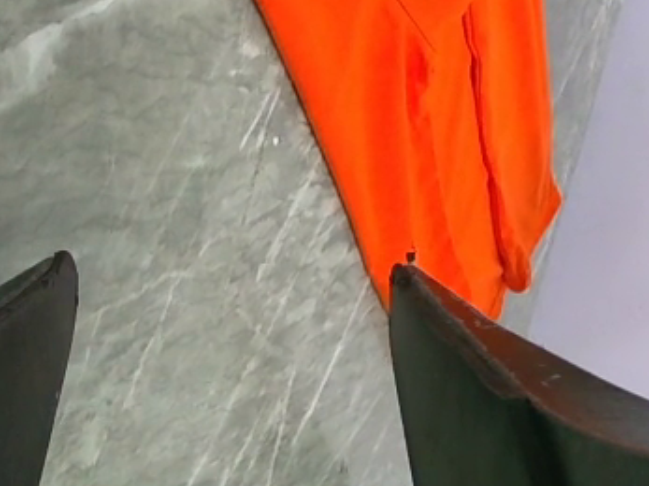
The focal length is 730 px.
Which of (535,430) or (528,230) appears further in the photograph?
(528,230)

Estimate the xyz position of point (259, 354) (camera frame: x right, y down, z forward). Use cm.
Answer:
(-2.9, 4.9, 32.7)

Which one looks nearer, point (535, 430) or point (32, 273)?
point (535, 430)

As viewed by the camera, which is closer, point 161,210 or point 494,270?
point 161,210

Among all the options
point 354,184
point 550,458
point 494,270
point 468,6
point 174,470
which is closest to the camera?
point 550,458

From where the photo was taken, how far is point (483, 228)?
53.5 cm

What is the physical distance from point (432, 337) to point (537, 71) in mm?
447

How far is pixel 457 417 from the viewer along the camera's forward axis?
0.335 ft

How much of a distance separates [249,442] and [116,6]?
0.217m

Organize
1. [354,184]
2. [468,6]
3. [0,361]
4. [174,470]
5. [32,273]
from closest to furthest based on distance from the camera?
[0,361] < [32,273] < [174,470] < [354,184] < [468,6]

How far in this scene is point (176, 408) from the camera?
11.18 inches

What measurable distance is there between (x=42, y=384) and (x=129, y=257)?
112mm

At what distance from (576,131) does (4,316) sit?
73.6 cm

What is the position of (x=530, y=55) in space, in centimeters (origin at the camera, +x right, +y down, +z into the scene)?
(13.8, -12.7, 49.7)

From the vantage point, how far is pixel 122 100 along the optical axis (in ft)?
0.694

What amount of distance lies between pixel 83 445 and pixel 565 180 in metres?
0.648

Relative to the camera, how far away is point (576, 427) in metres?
0.069

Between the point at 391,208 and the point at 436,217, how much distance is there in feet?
0.218

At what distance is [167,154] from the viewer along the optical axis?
0.772 feet

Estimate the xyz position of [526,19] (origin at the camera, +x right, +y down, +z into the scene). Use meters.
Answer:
(0.129, -0.143, 0.471)

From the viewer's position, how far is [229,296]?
0.961ft

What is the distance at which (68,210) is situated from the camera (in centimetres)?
20.7

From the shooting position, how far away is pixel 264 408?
34.7 centimetres
